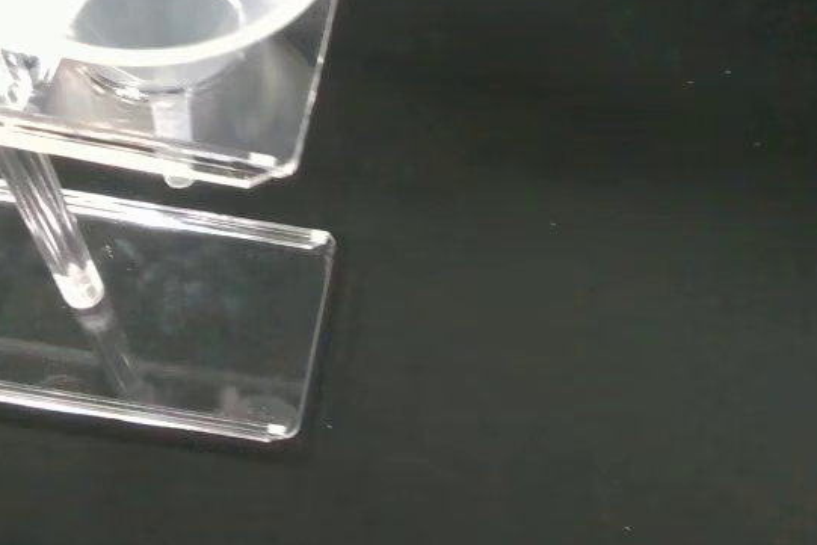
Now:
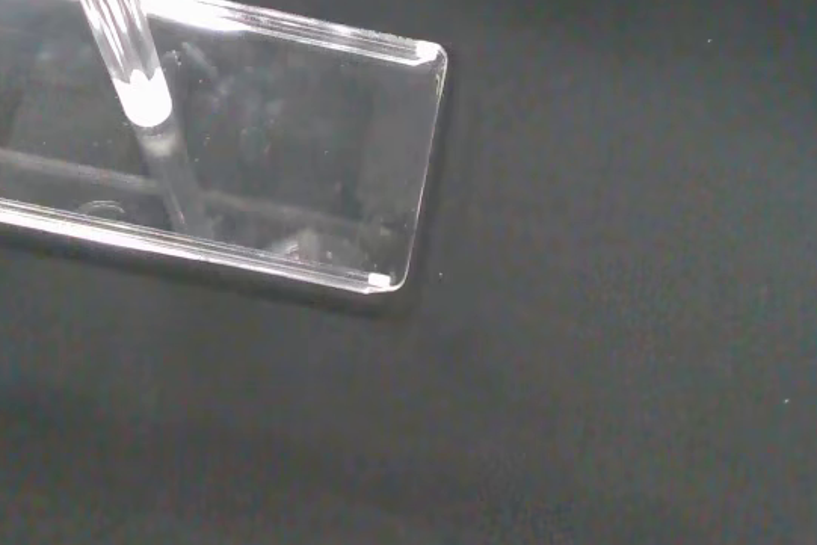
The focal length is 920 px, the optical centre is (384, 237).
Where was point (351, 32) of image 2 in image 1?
[255, 224]
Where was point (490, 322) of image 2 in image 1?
[372, 461]
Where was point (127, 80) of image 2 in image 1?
[64, 273]
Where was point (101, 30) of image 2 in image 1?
[39, 235]
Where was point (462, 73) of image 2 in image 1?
[351, 251]
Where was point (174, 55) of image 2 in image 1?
[107, 249]
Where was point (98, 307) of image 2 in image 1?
[37, 463]
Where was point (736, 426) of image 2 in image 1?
[583, 543]
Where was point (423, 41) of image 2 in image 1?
[316, 229]
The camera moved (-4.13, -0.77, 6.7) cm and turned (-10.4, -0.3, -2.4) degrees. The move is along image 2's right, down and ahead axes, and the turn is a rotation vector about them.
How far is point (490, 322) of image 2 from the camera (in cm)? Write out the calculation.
Same point in image 1: (372, 461)
Lens distortion: small
Without the rotation = (372, 461) rotated by (10.4, 0.3, 2.4) degrees = (371, 289)
Shift in x = 371 − 490 = -119 px
Pixels from centre = 371 − 384 = -13 px
Depth = (focal length × move right − pixels from centre × move ahead) ÷ shift = (920 × (-4.13) − (-13) × 6.7) ÷ (-119) = (-3799.6 − (-87.1)) ÷ (-119) = -3712.5 ÷ (-119) = 31.2 cm
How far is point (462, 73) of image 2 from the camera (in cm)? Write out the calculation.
Same point in image 1: (351, 251)
Lens distortion: small
Without the rotation = (351, 251) rotated by (10.4, 0.3, 2.4) degrees = (358, 81)
Shift in x = 358 − 462 = -104 px
Pixels from centre = 358 − 384 = -26 px
Depth = (focal length × move right − pixels from centre × move ahead) ÷ shift = (920 × (-4.13) − (-26) × 6.7) ÷ (-104) = (-3799.6 − (-174.2)) ÷ (-104) = -3625.4 ÷ (-104) = 34.9 cm
